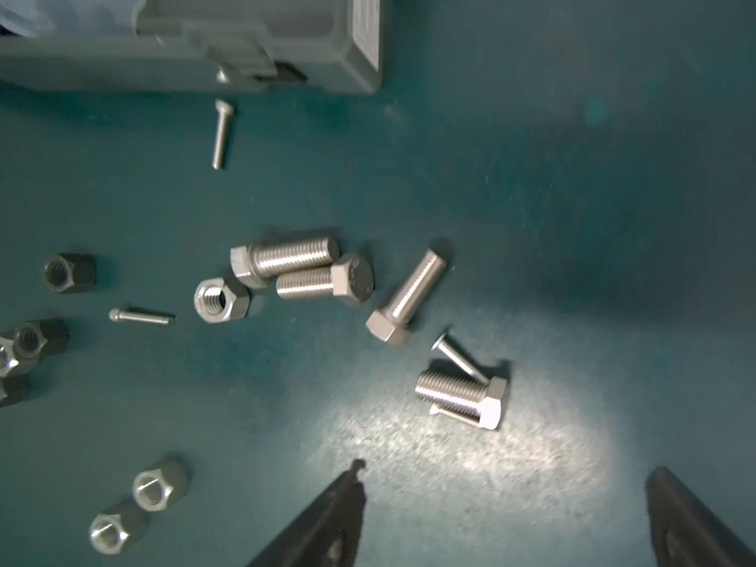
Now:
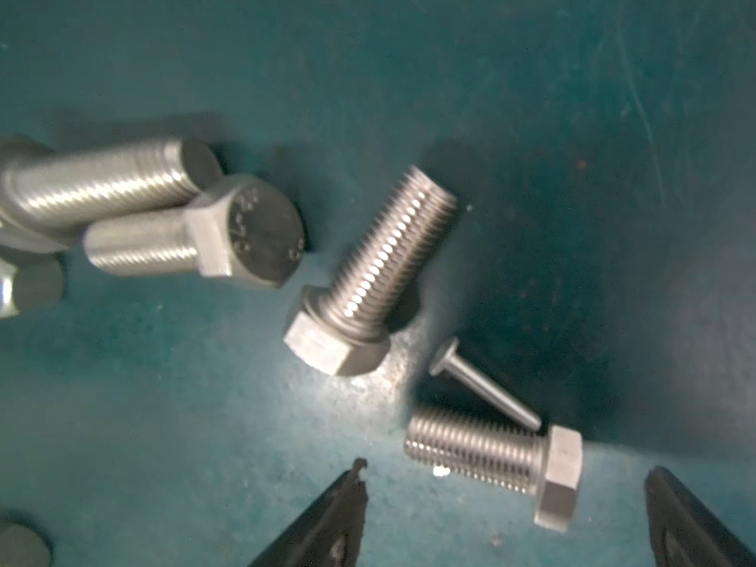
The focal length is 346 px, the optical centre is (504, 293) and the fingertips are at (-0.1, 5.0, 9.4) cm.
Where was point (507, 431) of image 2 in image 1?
[468, 383]
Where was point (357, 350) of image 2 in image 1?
[397, 331]
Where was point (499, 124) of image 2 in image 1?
[466, 231]
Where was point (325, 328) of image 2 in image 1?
[385, 318]
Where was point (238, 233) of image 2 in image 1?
[351, 277]
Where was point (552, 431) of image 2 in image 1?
[491, 380]
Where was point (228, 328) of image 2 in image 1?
[327, 331]
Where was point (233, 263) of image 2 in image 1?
[348, 289]
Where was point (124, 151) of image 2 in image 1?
[304, 243]
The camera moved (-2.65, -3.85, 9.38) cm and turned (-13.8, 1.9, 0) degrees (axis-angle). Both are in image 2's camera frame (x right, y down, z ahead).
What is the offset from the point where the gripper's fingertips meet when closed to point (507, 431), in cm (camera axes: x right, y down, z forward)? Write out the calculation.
In image 1: (468, 383)
Lens distortion: small
With the camera's turn undone = (468, 383) rotated by (13.8, -1.9, 0) degrees = (458, 298)
Disparity in y = 298 − 431 = -133 px
Pixels from centre = 298 − 293 = 5 px
Depth = (focal length × move down − pixels from centre × move ahead) ÷ disparity = (346 × (-3.85) − 5 × 9.38) ÷ (-133) = (-1332.1 − 46.9) ÷ (-133) = -1379 ÷ (-133) = 10.4 cm
Right of the camera ≈ 0.1 cm
Down from the camera ≈ 3.9 cm
Offset = (right, down, depth) − fingertips = (0.1, 3.9, 10.4) − (-0.1, 5.0, 9.4) = (0.2, -1.1, 1.0) cm
Between the fingers? maybe
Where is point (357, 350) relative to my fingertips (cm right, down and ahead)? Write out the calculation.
In image 1: (397, 331)
Lens distortion: small
With the camera's turn undone = (397, 331) rotated by (13.8, -1.9, 0) degrees = (384, 247)
Disparity in y = 247 − 350 = -103 px
Pixels from centre = 247 − 293 = -46 px
Depth = (focal length × move down − pixels from centre × move ahead) ÷ disparity = (346 × (-3.85) − (-46) × 9.38) ÷ (-103) = (-1332.1 − (-431.48)) ÷ (-103) = -900.62 ÷ (-103) = 8.7 cm
Right of the camera = (x − centre x) × depth ÷ focal length = (357 − 504) × 8.7 ÷ 346 = -3.7 cm
Down from the camera = (y − centre y) × depth ÷ focal length = (350 − 293) × 8.7 ÷ 346 = 1.4 cm
Offset = (right, down, depth) − fingertips = (-3.7, 1.4, 8.7) − (-0.1, 5.0, 9.4) = (-3.6, -3.6, -0.7) cm
Between the fingers? no
